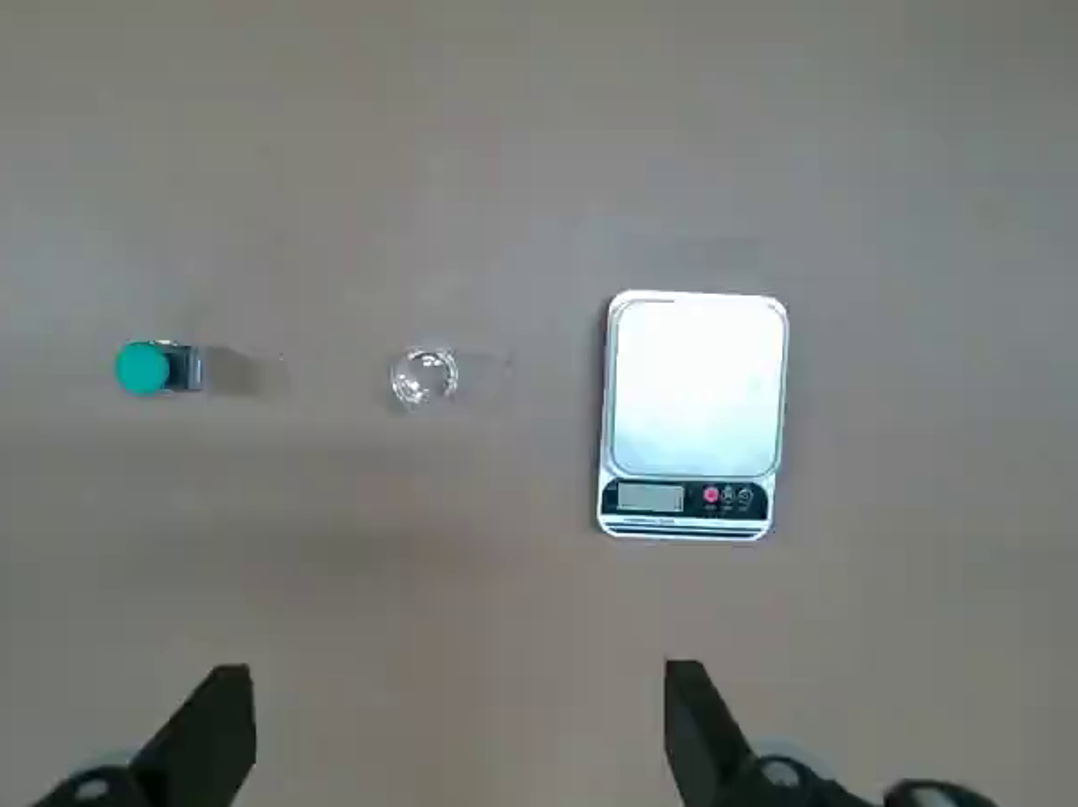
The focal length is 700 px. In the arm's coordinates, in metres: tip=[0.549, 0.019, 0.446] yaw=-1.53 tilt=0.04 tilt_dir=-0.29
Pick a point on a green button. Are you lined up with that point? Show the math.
Green button: at (143, 364)
Going straight down, the gripper lands at: (488, 447)
Error right in the picture ≈ -0.250 m
Error up in the picture ≈ 0.071 m
Picture right, in the arm's axes = (cos(yaw), sin(yaw)) = (cos(-1.53), sin(-1.53)) = (0.041, -0.999)
Picture up, in the arm's axes = (-sin(yaw), cos(yaw)) = (0.999, 0.041)
Move = error right * picture right + error up * picture up = -0.250 * (0.041, -0.999) + 0.071 * (0.999, 0.041) = (0.061, 0.253) m
Goal = tip + move = (0.549, 0.019) + (0.061, 0.253) = (0.610, 0.272) m
Length of the move = sqrt(0.061^2 + 0.253^2) = 0.260 m
Lined up (within 0.02 m)? 0.260 >= 0.02, so no
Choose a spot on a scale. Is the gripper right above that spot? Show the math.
Scale: at (694, 362)
Going straight down, the gripper lands at: (488, 447)
Error right in the picture ≈ 0.166 m
Error up in the picture ≈ 0.069 m
Picture right, in the arm's axes = (cos(yaw), sin(yaw)) = (cos(-1.53), sin(-1.53)) = (0.041, -0.999)
Picture up, in the arm's axes = (-sin(yaw), cos(yaw)) = (0.999, 0.041)
Move = error right * picture right + error up * picture up = 0.166 * (0.041, -0.999) + 0.069 * (0.999, 0.041) = (0.076, -0.163) m
Goal = tip + move = (0.549, 0.019) + (0.076, -0.163) = (0.625, -0.144) m
Length of the move = sqrt(0.076^2 + (-0.163)^2) = 0.180 m
Lined up (within 0.02 m)? 0.180 >= 0.02, so no
